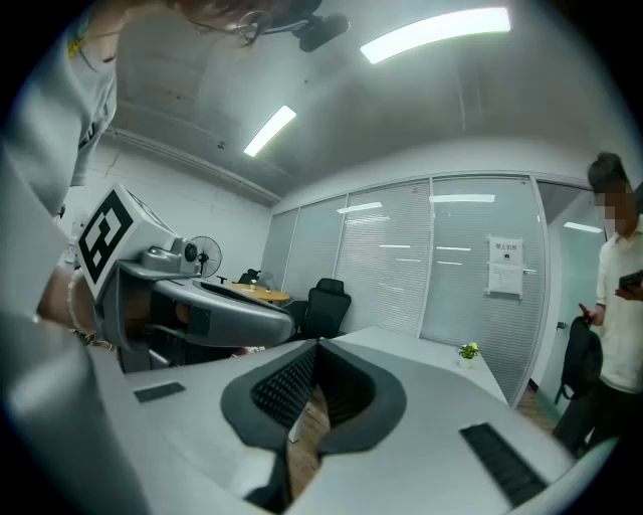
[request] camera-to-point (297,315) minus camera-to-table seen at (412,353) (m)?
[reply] Roughly 0.89 m farther from the camera.
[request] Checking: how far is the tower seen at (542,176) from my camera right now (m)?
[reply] I'd need a view that shows the tower, and this one doesn't.
